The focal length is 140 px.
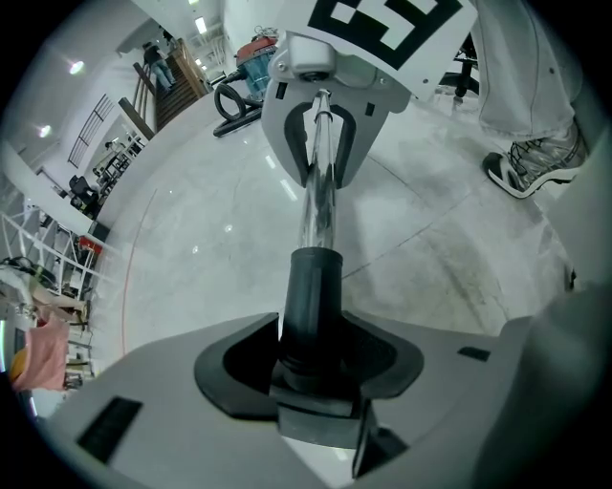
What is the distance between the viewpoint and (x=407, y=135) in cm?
26.2

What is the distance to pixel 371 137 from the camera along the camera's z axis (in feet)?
0.36

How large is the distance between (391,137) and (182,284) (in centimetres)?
54.7

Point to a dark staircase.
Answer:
[176,100]

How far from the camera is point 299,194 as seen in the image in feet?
0.79

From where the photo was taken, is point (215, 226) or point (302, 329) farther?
point (215, 226)

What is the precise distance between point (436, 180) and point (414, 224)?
0.380 ft

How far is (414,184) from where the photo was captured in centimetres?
19.5

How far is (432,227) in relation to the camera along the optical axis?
0.16 m

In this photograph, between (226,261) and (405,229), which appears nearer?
(405,229)

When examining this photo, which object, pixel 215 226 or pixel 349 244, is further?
pixel 215 226

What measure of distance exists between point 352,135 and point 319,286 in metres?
0.14

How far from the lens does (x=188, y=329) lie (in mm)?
172

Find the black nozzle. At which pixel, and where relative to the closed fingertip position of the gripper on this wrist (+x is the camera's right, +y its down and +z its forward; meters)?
(312, 287), offset (-0.005, -0.020, -0.004)

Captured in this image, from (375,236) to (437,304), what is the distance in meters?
0.11

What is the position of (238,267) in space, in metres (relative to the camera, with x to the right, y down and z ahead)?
(-0.103, 0.038, 0.201)

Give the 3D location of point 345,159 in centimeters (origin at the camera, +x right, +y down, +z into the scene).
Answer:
(4.0, -8.9, 13.9)

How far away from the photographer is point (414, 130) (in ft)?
0.88

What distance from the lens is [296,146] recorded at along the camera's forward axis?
13.2 centimetres
